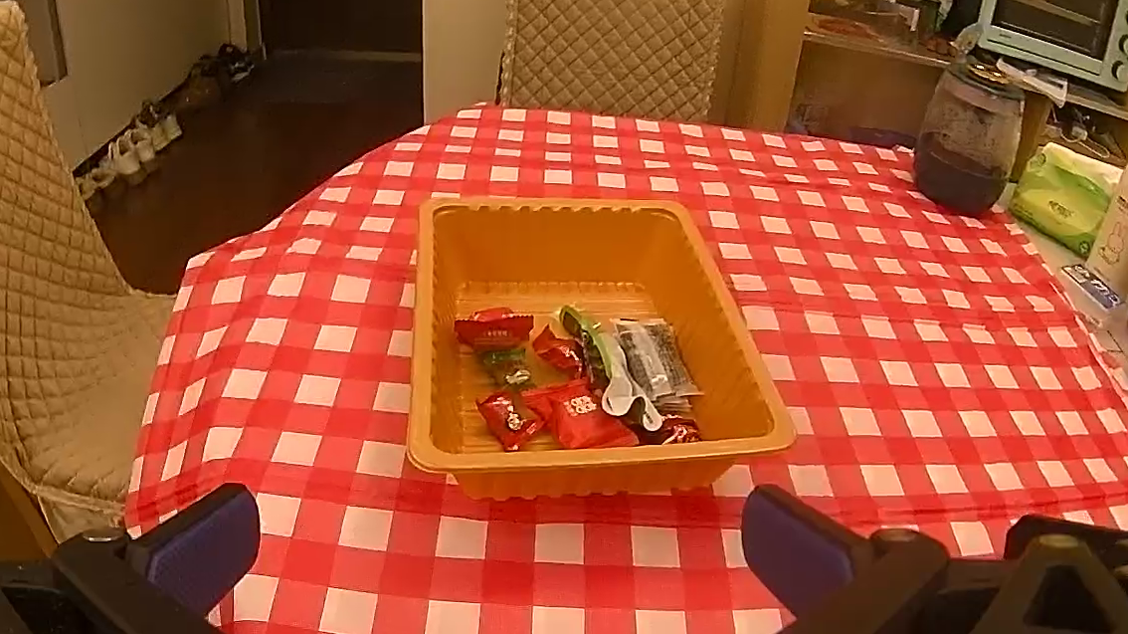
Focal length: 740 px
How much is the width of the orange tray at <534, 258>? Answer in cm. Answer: 21.2
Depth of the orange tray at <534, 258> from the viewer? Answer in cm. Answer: 59.1
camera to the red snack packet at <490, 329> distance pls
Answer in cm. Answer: 49.4
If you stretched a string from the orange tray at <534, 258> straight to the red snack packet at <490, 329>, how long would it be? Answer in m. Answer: 0.116
